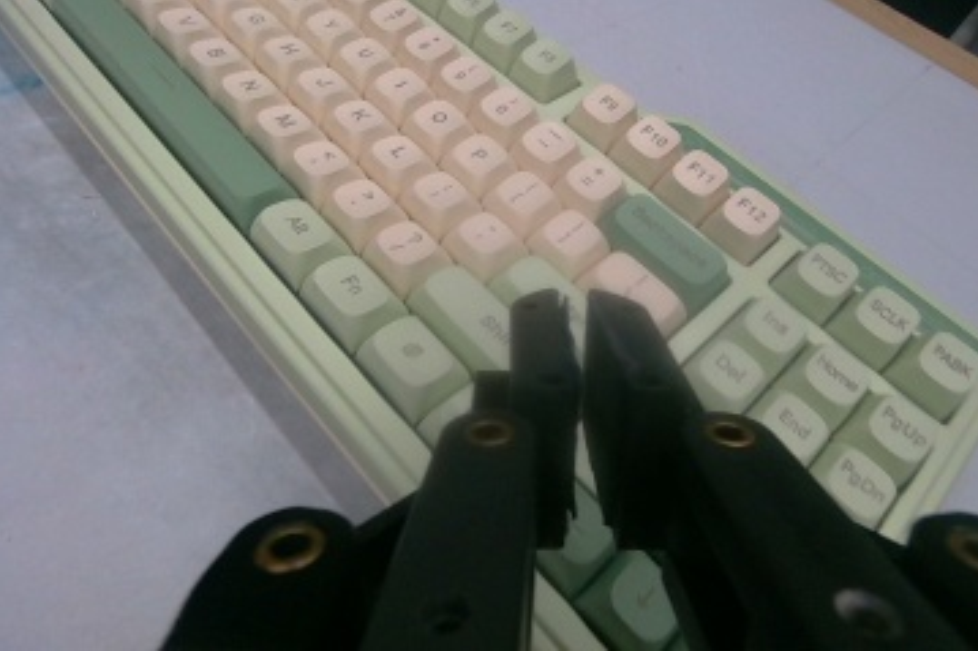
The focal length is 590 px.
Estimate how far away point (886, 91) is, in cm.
30.7
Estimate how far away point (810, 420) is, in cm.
14.2
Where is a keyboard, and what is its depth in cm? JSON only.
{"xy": [382, 159], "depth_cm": 16.8}
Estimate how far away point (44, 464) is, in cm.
13.5
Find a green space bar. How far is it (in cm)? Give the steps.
Position in the image: (205, 143)
Edge pixels: (147, 120), (191, 79)
Span in pixels = √((191 − 147)² + (120 − 79)²) = 60 px
True span ≈ 1.7 cm
Depth = focal length × true span ÷ span in pixels = 590 × 1.7 ÷ 60 = 16.7 cm
